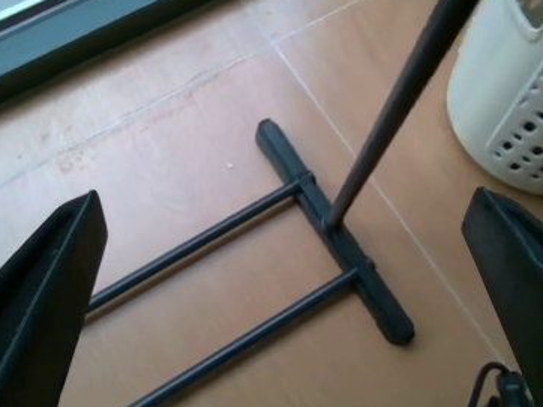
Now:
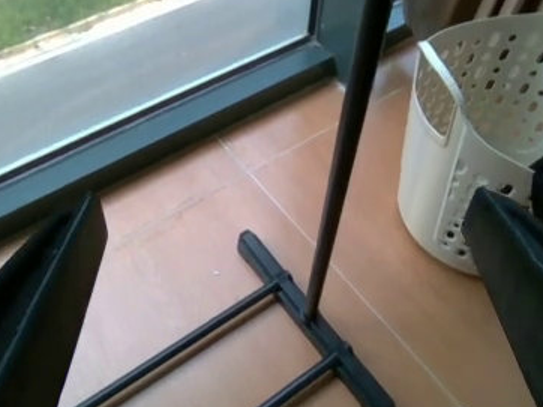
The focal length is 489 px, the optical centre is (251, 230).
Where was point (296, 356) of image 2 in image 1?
[313, 266]
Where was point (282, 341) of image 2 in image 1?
[299, 249]
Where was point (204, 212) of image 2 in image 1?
[219, 91]
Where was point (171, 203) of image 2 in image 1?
[181, 77]
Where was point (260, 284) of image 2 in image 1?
[279, 184]
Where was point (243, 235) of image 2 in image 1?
[263, 124]
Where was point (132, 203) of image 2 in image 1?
[136, 74]
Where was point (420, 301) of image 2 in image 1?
[456, 214]
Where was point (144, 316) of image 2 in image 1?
[148, 210]
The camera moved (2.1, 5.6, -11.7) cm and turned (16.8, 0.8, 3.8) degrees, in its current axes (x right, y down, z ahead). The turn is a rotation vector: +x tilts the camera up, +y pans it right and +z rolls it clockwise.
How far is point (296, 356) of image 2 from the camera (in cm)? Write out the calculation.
Same point in image 1: (313, 266)
Lens distortion: small
Without the rotation = (313, 266) rotated by (-16.8, -0.8, -3.8) degrees = (317, 413)
Disparity in y = 413 - 356 = 57 px
Pixels from centre = 413 - 230 = 183 px
Depth = (focal length * move down - pixels from centre * move ahead) / disparity = (489 * 5.6 - 183 * (-11.7)) / 57 = (2738.4 - (-2141.1)) / 57 = 4879.5 / 57 = 85.6 cm
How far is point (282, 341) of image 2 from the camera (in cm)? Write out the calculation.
Same point in image 1: (299, 249)
Lens distortion: small
Without the rotation = (299, 249) rotated by (-16.8, -0.8, -3.8) degrees = (301, 395)
Disparity in y = 395 - 341 = 54 px
Pixels from centre = 395 - 230 = 165 px
Depth = (focal length * move down - pixels from centre * move ahead) / disparity = (489 * 5.6 - 165 * (-11.7)) / 54 = (2738.4 - (-1930.5)) / 54 = 4668.9 / 54 = 86.5 cm
